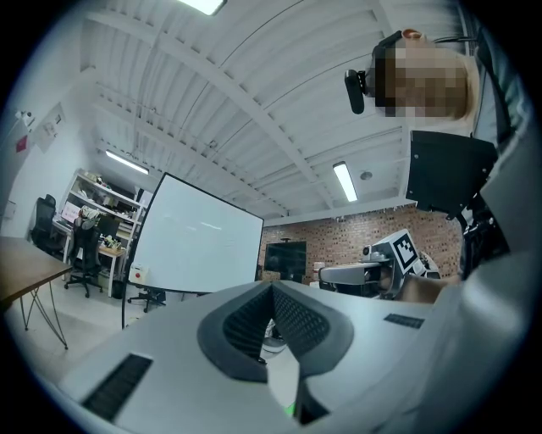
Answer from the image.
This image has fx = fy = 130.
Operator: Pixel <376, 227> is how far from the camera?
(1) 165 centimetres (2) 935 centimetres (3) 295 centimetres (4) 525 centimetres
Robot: (3) 295 centimetres
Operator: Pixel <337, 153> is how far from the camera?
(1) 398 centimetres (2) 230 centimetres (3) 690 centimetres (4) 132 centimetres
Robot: (2) 230 centimetres
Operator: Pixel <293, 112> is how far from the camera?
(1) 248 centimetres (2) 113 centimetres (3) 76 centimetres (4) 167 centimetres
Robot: (4) 167 centimetres
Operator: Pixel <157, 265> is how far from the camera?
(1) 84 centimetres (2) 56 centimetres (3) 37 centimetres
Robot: (1) 84 centimetres
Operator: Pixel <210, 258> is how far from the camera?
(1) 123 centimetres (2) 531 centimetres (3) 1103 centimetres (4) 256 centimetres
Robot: (1) 123 centimetres
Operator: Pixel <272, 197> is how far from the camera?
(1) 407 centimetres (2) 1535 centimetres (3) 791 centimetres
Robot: (1) 407 centimetres
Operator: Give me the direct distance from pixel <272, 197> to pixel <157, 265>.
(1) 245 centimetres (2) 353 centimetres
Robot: (2) 353 centimetres
